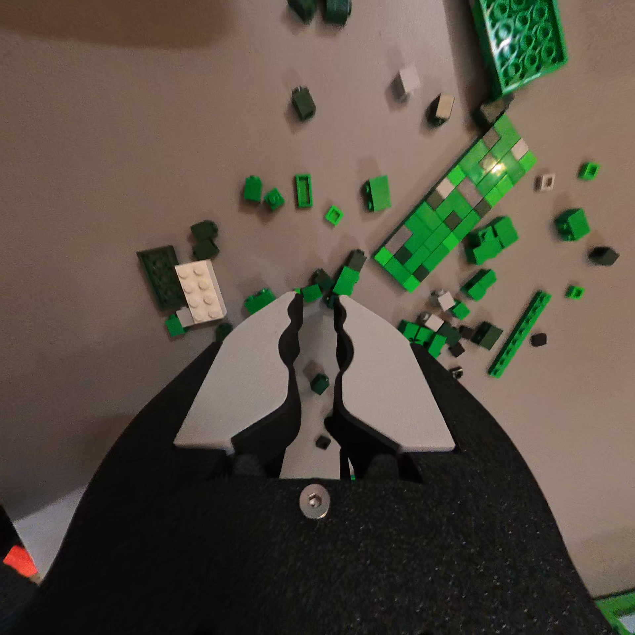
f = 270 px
Question: What's nearer the camera in this picture, the spot at [0, 544] or the spot at [224, 119]? Reply in plain English.
Answer: Comparing the spot at [0, 544] with the spot at [224, 119], the nearer to the camera is the spot at [224, 119].

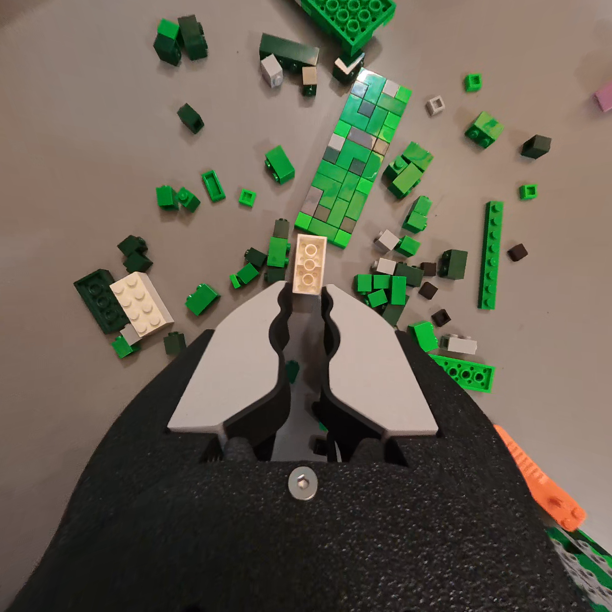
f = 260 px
Question: What's nearer the camera in this picture, the spot at [319, 18] or the spot at [344, 326]? Reply in plain English.
Answer: Comparing the spot at [319, 18] with the spot at [344, 326], the nearer to the camera is the spot at [344, 326].

